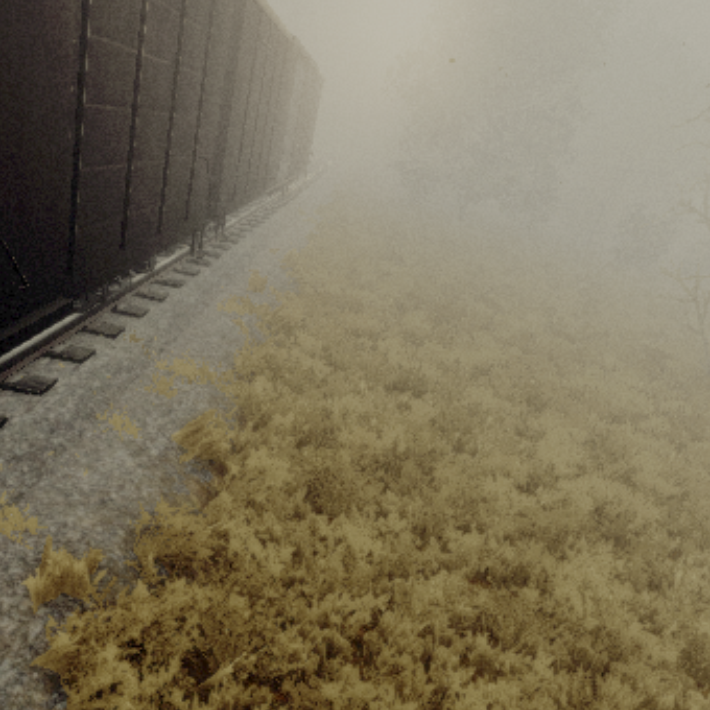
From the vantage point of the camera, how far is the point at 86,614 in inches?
145

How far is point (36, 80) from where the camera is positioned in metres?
4.69

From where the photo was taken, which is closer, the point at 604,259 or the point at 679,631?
the point at 679,631

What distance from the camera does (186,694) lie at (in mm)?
4327

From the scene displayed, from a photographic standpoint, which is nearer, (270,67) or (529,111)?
(270,67)

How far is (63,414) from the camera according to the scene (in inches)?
257

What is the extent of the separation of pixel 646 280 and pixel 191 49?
27471mm

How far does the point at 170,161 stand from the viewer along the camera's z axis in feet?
27.5

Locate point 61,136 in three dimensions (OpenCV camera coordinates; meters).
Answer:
(-2.22, -1.63, 5.22)

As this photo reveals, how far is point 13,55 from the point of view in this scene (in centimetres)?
435

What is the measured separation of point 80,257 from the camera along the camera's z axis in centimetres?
609

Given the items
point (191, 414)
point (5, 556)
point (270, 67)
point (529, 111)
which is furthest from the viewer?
point (529, 111)

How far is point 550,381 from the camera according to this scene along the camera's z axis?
12.2 meters

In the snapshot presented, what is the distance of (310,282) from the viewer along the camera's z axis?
15.7m

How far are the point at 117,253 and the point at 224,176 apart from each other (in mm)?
5208

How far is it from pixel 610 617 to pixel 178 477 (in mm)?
4087

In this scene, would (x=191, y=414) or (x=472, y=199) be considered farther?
(x=472, y=199)

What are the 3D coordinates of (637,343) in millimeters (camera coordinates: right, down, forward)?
(7507, -239, 17783)

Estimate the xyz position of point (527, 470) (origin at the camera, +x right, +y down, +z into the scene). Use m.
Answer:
(2.21, 1.51, 8.47)

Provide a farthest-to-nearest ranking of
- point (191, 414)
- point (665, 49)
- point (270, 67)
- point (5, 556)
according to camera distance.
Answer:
point (665, 49)
point (270, 67)
point (191, 414)
point (5, 556)

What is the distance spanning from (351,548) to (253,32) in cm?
966

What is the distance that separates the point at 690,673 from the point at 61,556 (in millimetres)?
5387
